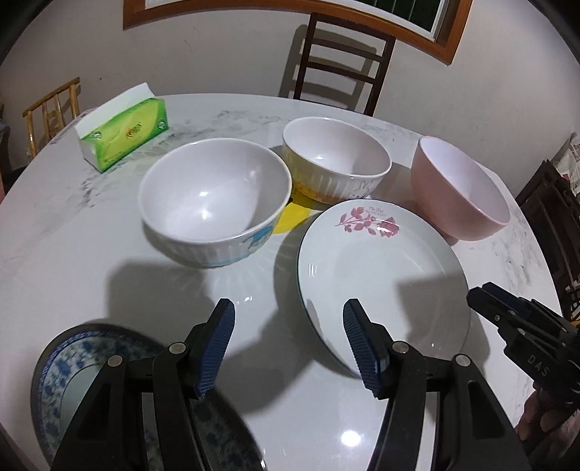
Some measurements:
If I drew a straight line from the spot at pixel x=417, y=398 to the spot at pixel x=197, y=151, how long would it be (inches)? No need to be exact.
9 in.

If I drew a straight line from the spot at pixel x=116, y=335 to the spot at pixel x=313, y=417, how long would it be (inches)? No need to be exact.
6 in.

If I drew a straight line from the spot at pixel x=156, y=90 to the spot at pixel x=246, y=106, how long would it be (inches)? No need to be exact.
33 in.

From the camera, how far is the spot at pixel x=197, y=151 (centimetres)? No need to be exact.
18 cm.

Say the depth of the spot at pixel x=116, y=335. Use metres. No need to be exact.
0.11 m.

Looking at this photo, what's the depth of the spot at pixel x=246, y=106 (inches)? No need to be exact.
15 in.

